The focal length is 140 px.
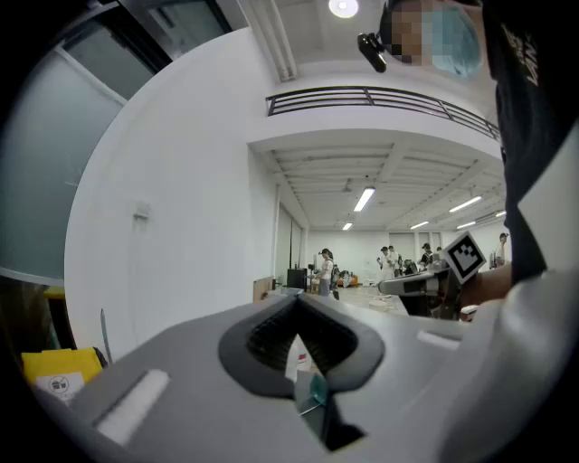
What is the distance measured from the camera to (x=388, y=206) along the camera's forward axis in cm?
337.8

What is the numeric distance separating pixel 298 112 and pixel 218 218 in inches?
58.92

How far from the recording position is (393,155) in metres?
1.515

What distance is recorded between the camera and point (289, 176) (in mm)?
2528

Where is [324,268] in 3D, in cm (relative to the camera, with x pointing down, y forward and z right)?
(82.2, 289.8, 71.8)

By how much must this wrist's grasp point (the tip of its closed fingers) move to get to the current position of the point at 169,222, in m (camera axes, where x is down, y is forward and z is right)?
(-0.101, 0.547, -0.739)

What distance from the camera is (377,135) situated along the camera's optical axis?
114.7 centimetres

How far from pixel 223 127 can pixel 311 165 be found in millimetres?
1512

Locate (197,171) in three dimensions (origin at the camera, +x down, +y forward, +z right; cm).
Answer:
(-43.4, 83.1, -68.3)

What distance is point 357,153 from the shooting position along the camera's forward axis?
172.3cm

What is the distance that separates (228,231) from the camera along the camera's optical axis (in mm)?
1200

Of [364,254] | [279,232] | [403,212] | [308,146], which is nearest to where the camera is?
[308,146]

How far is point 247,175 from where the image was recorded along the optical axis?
58.56 inches

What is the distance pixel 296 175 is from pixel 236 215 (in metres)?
1.598

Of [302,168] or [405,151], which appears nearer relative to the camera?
[405,151]

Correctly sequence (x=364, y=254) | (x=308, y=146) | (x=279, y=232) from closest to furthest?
(x=308, y=146) < (x=279, y=232) < (x=364, y=254)

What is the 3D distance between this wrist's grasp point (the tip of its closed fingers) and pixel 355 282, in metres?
5.914

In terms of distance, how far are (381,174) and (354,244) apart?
3.711 m

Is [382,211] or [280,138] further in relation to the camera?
[382,211]

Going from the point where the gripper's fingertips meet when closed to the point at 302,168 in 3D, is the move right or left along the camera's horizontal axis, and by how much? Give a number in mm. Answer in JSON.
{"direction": "right", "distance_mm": 183}

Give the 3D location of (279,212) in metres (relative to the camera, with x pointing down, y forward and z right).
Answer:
(-0.409, 3.071, -0.286)

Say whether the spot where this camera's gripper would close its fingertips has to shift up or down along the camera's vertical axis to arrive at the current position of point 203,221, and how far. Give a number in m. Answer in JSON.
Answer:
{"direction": "up", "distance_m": 0.127}

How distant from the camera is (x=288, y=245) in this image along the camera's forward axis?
12.043ft

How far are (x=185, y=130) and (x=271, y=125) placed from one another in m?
1.041

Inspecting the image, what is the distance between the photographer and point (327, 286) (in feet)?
9.260

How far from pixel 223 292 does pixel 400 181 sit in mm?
3328

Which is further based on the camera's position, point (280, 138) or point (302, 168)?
point (302, 168)
